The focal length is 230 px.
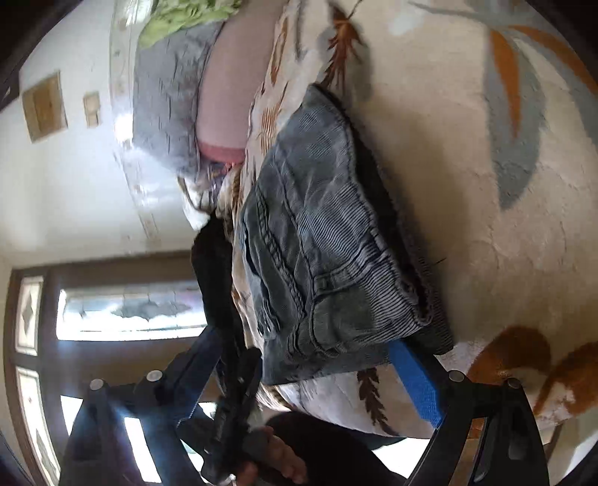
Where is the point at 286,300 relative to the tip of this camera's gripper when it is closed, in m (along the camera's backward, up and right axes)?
(-0.054, 0.006, -0.014)

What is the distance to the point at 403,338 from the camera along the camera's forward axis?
9.5cm

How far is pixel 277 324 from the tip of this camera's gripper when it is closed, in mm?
74

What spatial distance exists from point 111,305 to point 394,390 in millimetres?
1618

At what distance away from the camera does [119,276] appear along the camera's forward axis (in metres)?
1.171

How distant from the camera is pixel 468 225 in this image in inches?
3.04

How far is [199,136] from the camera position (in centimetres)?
62.7

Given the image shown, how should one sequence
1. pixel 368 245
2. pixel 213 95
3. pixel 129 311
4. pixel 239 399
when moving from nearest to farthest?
pixel 368 245 → pixel 239 399 → pixel 213 95 → pixel 129 311

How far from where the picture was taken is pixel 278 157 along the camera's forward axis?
0.172m

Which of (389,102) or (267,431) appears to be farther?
(267,431)

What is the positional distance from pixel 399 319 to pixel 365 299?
0.019 meters

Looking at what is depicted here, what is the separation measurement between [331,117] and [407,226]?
0.279 feet

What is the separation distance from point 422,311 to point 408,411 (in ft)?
0.276

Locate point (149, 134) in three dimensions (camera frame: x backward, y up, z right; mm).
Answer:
(-586, 456, -542)

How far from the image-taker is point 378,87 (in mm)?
112

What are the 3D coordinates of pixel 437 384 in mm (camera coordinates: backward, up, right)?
(-63, -43, 48)

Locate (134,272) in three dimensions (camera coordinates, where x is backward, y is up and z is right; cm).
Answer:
(-122.4, -6.8, -110.8)

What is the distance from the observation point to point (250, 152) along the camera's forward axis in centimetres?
50.8

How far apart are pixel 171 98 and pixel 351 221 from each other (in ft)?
2.278

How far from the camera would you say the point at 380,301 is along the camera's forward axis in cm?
9.3

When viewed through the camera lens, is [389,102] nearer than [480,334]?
No

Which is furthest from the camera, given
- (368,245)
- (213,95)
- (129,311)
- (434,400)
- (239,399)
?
(129,311)

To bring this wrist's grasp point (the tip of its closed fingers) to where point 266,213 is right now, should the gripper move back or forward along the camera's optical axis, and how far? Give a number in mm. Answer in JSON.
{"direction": "forward", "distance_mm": 62}

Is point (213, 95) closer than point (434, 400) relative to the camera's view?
No

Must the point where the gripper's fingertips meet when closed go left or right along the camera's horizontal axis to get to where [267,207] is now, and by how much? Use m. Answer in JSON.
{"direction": "left", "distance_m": 0.031}

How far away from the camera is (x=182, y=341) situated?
1.158 meters

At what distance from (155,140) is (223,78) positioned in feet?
1.105
